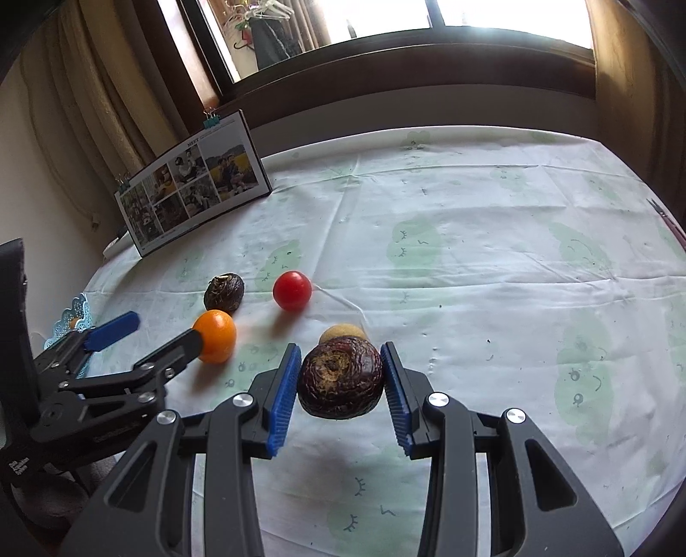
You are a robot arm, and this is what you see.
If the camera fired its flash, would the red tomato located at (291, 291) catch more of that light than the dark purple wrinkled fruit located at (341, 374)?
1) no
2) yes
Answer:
1)
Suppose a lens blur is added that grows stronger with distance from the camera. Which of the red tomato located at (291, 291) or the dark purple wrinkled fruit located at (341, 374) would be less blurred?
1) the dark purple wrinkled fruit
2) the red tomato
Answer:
1)
